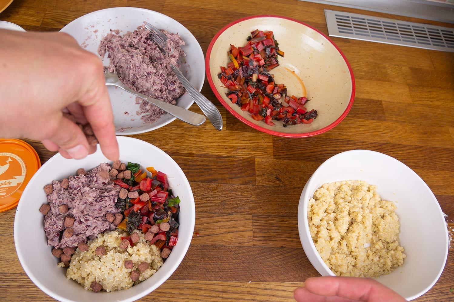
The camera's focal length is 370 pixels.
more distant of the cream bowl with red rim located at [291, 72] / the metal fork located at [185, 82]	The cream bowl with red rim.
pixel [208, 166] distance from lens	0.503 m.
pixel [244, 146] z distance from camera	0.524 m.
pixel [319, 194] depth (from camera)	0.465 m.
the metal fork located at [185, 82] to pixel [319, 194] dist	0.225 m.
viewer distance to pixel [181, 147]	0.509 m.
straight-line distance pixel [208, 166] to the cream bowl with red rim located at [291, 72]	0.214 m.
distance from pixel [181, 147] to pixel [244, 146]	0.088 m.
